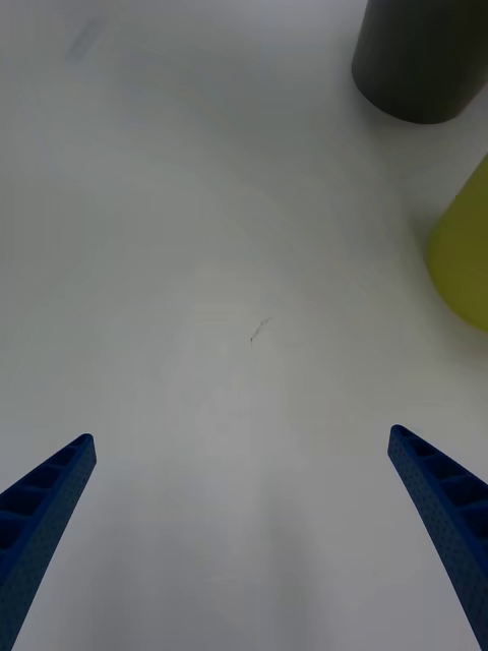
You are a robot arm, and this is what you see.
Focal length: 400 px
How far is the surface at 298,577 to the green bin at pixel 464,258? Measure in mm. Format: JSON
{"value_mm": 294}
the depth at the green bin at pixel 464,258? Measure in mm. Format: JSON
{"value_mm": 350}
Is the gray bin at pixel 421,60 more than 900 millimetres from where the picture was taken? Format: JSON
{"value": false}
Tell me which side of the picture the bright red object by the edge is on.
No red object; a yellow-green one is on the right
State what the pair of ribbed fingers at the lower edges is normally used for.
Gripping and picking up objects
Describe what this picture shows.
A pair of dark blue gripper fingers reaches over a mostly bare, pale surface, with a dark gray rounded object and a yellow-green one partly visible at the right.
